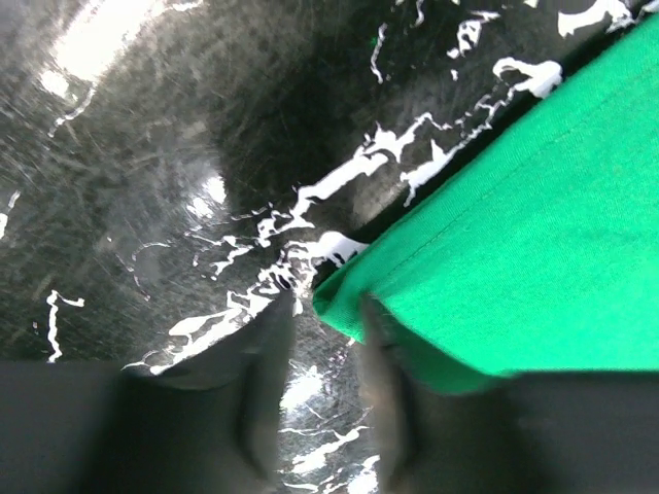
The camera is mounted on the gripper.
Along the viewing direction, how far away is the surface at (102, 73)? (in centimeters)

10.0 centimeters

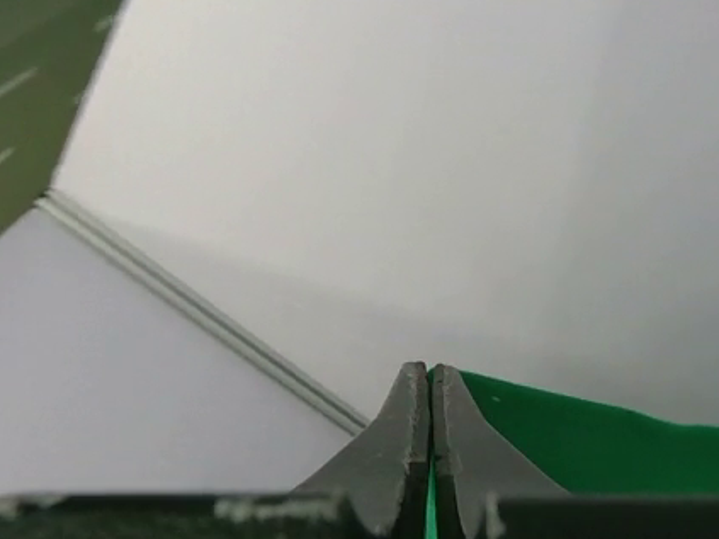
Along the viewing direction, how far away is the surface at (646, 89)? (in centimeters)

54.1 centimeters

